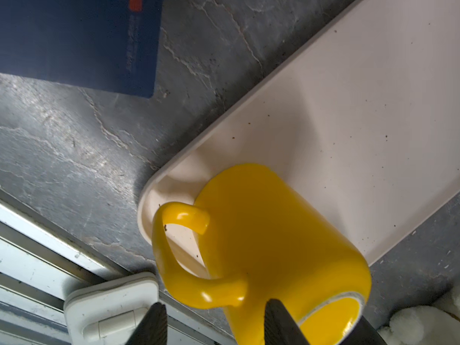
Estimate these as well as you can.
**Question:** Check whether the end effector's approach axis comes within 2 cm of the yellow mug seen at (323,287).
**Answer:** no

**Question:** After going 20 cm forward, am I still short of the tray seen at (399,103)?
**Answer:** no

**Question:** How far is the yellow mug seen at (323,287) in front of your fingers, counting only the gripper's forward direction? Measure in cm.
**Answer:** about 1.9 cm

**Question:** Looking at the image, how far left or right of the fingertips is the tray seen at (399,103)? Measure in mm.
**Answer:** right 159 mm

